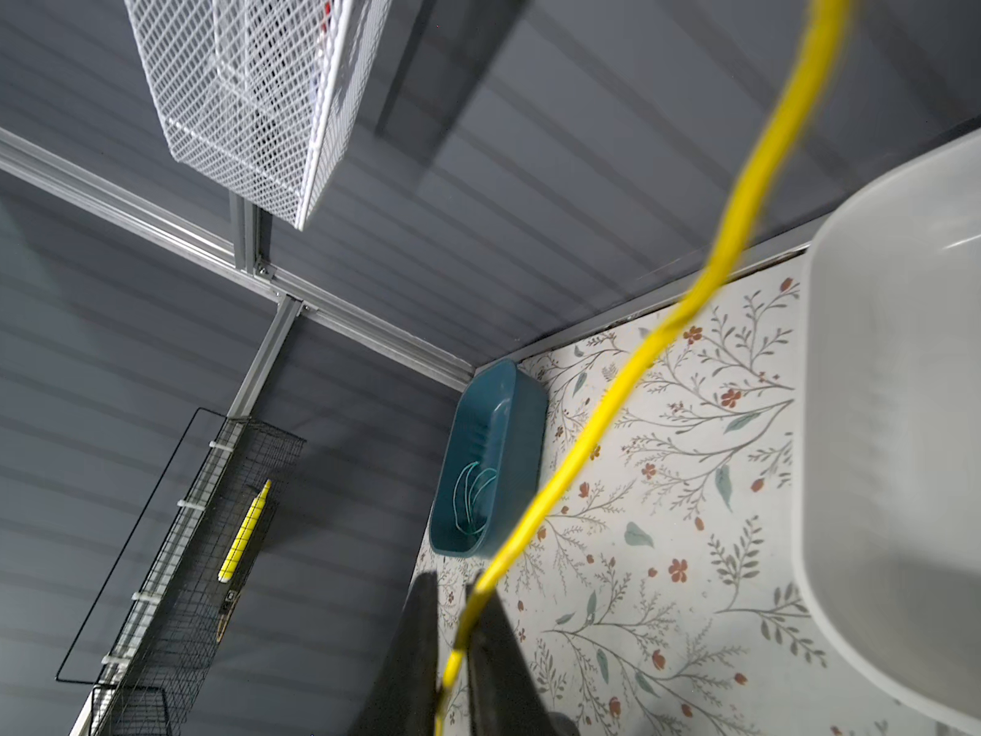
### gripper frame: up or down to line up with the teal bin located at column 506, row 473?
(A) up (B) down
B

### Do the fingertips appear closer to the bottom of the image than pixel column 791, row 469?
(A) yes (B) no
A

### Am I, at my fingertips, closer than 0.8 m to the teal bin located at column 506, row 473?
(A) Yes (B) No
A

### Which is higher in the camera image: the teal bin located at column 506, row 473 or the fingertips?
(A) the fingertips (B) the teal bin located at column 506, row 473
B

